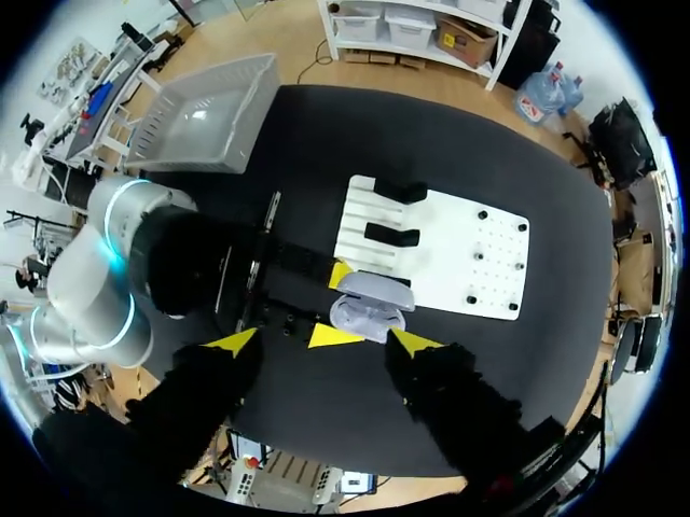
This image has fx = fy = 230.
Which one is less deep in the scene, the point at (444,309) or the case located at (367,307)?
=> That's the case located at (367,307).
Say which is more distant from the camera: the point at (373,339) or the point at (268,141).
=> It would be the point at (268,141).
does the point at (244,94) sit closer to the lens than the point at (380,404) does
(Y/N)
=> N
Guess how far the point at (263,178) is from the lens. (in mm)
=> Roughly 339 mm.
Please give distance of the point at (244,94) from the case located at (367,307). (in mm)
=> ~481 mm
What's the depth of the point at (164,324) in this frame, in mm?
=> I'd say 342 mm.
